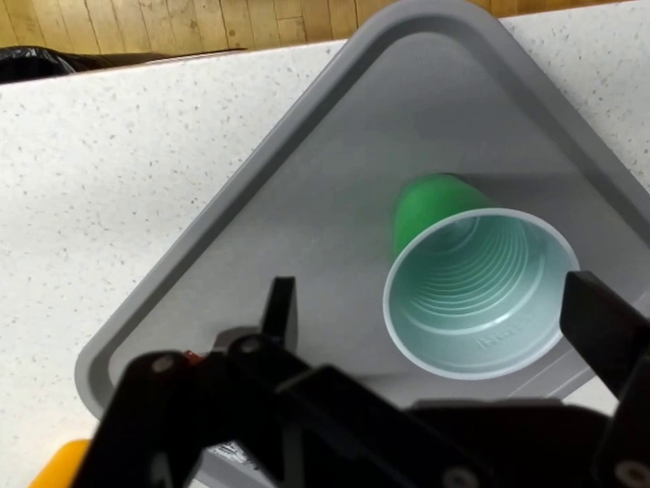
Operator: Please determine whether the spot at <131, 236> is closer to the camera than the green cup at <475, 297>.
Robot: no
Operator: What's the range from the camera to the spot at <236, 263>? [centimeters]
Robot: roughly 37.0 cm
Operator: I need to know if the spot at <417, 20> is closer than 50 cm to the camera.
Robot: yes
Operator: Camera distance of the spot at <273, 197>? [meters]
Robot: roughly 0.348 m
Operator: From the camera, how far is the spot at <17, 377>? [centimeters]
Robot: roughly 42.3 cm
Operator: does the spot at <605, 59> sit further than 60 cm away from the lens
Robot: no
